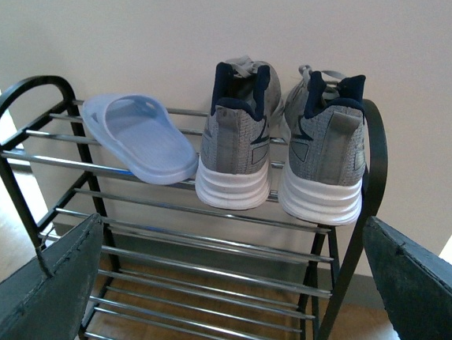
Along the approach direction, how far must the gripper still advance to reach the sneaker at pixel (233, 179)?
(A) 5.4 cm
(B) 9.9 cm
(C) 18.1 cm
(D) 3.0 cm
C
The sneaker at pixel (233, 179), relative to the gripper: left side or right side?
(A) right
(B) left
A
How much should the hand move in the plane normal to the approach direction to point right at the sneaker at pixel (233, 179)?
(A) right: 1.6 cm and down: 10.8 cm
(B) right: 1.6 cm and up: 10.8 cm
A
